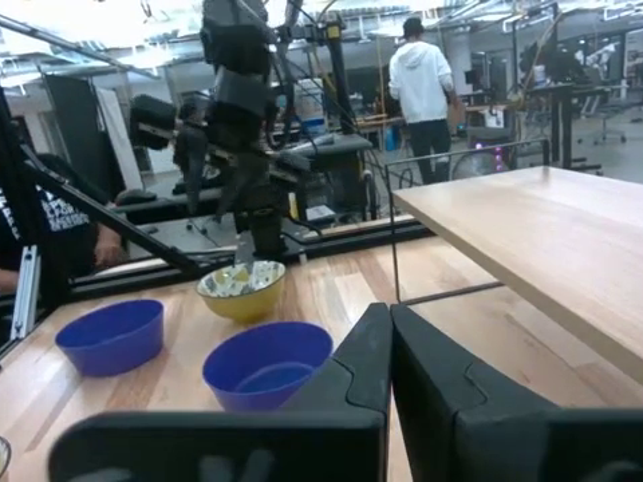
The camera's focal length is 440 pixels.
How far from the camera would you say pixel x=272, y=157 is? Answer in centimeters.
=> 46.9 centimeters
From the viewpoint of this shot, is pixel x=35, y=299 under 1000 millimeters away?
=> yes
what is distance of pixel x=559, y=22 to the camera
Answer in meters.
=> 3.896 meters
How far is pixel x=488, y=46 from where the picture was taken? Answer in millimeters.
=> 3968 millimeters
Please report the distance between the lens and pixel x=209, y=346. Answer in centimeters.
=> 52.9 centimeters
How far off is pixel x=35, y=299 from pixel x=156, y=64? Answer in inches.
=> 157.2 inches
